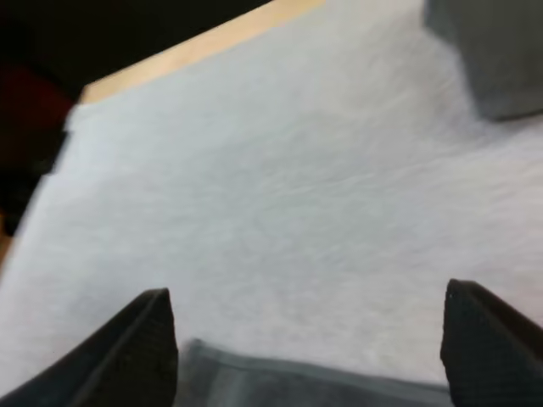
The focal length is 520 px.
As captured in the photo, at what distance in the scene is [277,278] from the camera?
1.210 ft

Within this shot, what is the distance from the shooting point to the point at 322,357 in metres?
0.319

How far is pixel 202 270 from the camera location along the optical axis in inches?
16.65

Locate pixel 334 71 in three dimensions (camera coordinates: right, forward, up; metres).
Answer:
(0.047, 0.425, 0.115)

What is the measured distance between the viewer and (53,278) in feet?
1.854

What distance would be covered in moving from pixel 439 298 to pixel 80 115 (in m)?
0.594

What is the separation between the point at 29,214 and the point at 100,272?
0.750 ft

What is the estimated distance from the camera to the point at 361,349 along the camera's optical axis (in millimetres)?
305

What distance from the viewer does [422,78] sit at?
1.186 ft

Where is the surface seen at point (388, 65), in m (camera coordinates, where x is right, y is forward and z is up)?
(0.083, 0.389, 0.109)

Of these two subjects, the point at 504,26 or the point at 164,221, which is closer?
the point at 504,26

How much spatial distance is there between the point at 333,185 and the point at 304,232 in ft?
0.133

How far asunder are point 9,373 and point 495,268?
48.2 cm

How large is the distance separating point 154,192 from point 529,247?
35.6cm

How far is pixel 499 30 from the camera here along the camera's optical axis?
11.29 inches

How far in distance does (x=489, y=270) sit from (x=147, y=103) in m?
0.459

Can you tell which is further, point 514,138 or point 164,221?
point 164,221

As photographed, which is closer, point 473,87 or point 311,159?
point 473,87

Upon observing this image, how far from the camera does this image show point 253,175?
435 millimetres

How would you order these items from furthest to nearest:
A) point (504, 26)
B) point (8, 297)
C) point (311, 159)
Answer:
point (8, 297), point (311, 159), point (504, 26)

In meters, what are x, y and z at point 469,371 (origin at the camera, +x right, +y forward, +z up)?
(0.038, 0.102, -0.032)

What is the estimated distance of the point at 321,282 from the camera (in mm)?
343

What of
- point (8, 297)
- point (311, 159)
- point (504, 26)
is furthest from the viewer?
point (8, 297)
